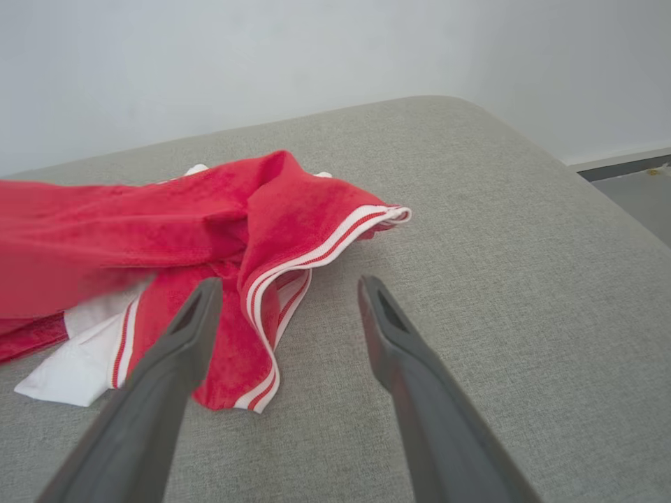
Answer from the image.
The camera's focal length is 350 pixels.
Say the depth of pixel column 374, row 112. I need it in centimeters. That's 43.8 cm.
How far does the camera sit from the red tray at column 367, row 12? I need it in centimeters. I don't see the red tray anywhere in the frame.
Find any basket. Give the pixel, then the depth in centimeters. This photo doesn't show any basket.
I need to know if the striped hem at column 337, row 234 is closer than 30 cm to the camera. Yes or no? Yes
